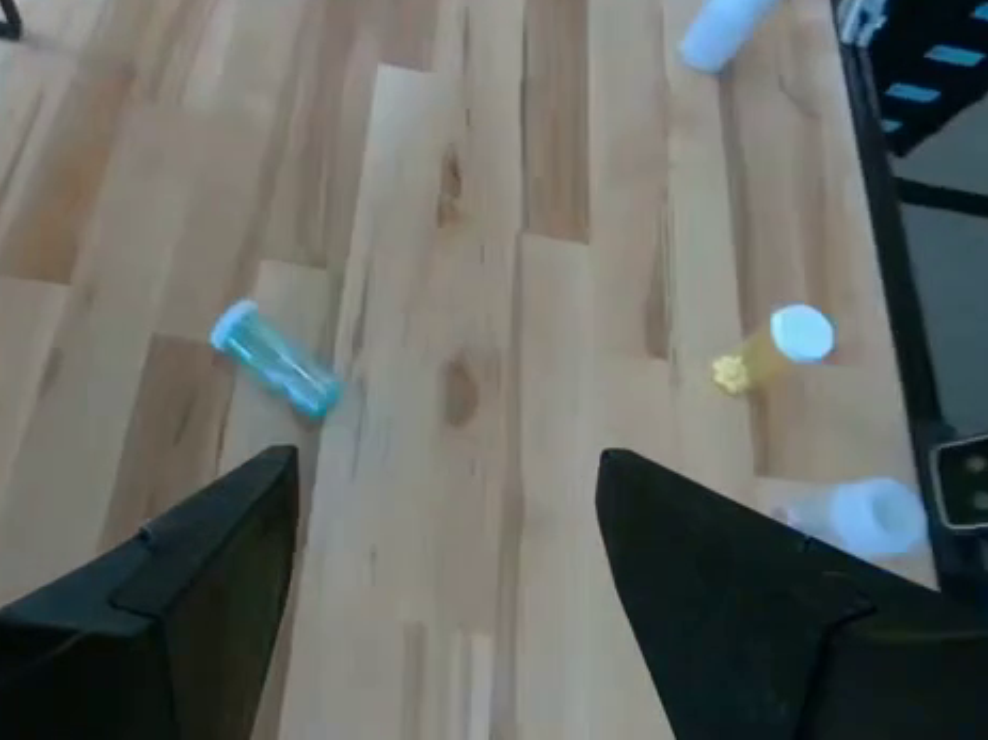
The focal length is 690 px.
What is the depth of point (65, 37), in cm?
38.8
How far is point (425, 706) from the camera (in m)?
0.30
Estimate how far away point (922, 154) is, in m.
1.65
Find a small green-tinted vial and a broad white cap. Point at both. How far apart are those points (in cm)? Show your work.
Small green-tinted vial: at (246, 335), depth ≈ 32.1 cm
Broad white cap: at (801, 325), depth ≈ 31.6 cm
Difference across the image ≈ 25.6 cm
Depth difference = 32.1 − 31.6 = 0.5 cm
Distance = √(difference across the image² + depth difference²) = √(25.6² + 0.5²) = 25.6 cm
